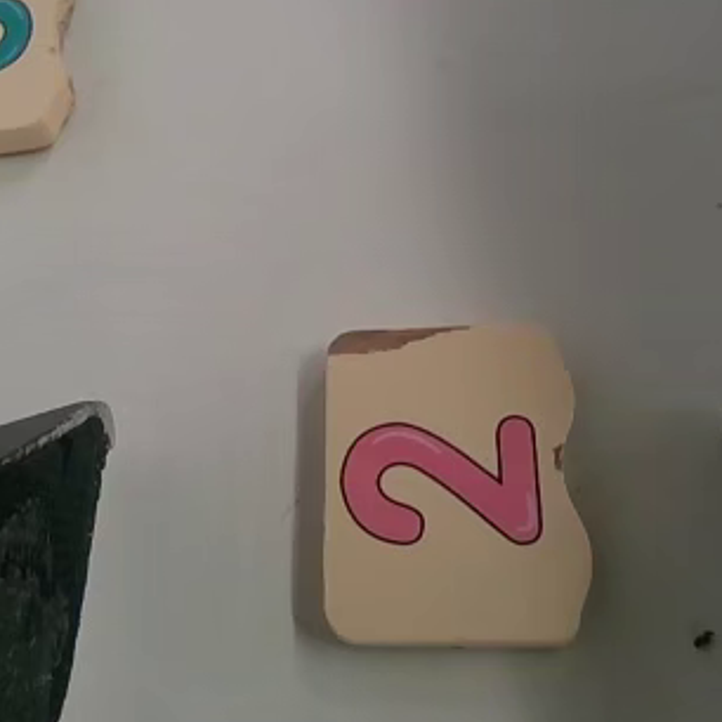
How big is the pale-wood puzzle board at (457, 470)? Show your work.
True size ≈ 3.6 cm
Edge pixels: (457, 329), (457, 645)
Apparent size = 645 - 329 = 316 px
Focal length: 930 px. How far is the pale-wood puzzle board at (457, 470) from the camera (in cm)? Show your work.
Distance = focal length * true size / apparent size = 930 * 3.6 / 316 = 10.6 cm
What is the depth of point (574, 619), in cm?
9.5
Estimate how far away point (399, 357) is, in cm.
10.9
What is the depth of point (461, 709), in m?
0.10
